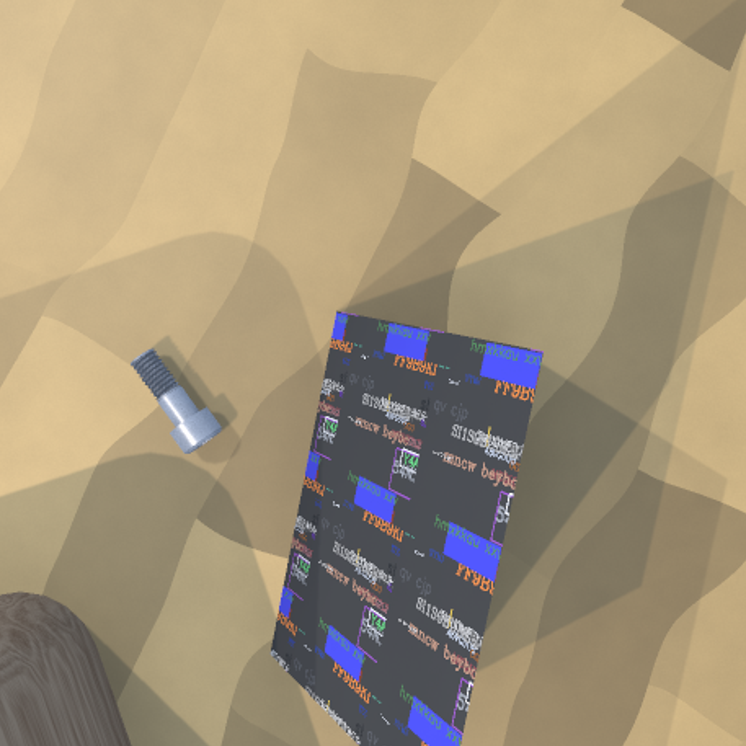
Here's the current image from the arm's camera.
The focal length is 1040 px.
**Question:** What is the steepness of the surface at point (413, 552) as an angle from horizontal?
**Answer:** ~59°

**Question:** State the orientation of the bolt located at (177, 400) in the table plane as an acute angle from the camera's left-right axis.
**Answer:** ~54°

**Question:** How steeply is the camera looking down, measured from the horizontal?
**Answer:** ~86°

